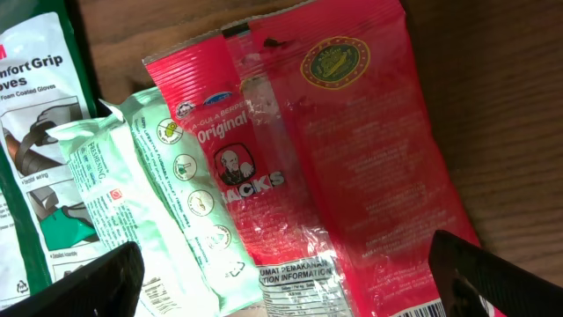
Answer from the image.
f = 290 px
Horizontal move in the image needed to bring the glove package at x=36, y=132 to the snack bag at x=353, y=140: right.
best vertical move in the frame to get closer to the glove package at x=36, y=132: up
